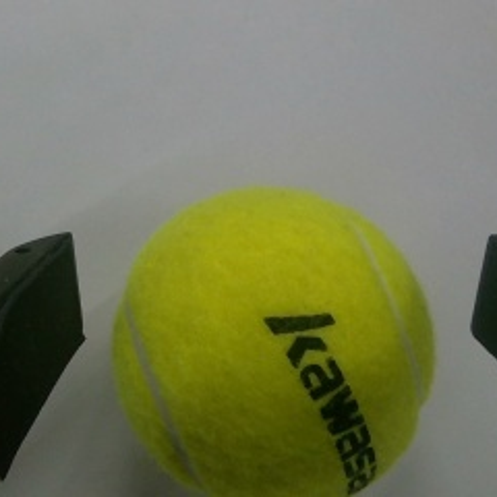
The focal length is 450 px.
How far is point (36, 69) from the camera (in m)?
0.155
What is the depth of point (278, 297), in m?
0.071
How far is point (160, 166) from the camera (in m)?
0.150
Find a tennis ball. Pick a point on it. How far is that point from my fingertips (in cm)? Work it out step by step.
Where the fingertips would meet: at (270, 256), depth ≈ 11.2 cm
Tennis ball: at (274, 346), depth ≈ 6.9 cm
Ahead = object depth − fingertip depth = 6.9 − 11.2 = -4.3 cm
Right of the fingertips ≈ -0.3 cm
Down from the fingertips ≈ 1.3 cm
Distance = √(ahead² + right² + down²) = √((-4.3)² + (-0.3)² + 1.3²) = 4.5 cm
